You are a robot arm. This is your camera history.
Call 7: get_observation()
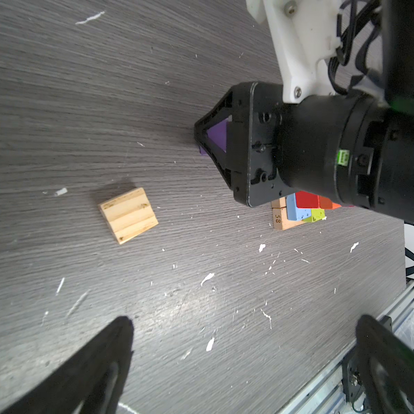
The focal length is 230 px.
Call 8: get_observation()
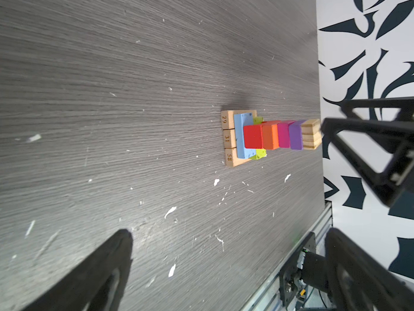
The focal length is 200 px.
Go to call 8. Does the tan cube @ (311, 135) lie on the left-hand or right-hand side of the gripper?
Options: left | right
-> right
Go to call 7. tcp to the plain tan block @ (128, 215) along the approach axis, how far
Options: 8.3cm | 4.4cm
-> 8.3cm
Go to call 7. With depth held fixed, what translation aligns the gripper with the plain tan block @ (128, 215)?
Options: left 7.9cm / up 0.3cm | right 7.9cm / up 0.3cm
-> left 7.9cm / up 0.3cm
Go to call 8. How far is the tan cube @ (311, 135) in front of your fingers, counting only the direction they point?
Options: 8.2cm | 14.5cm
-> 14.5cm
